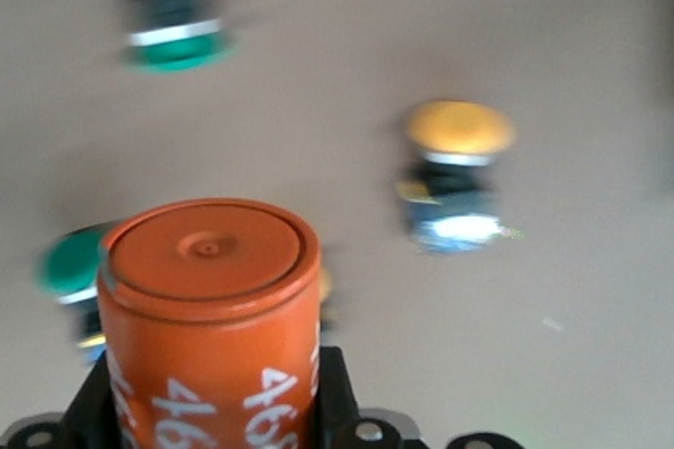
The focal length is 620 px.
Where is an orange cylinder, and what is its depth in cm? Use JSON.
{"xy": [209, 287], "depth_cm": 11.1}
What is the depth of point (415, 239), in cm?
35.8
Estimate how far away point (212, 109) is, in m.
0.291
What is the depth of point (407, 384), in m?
0.429
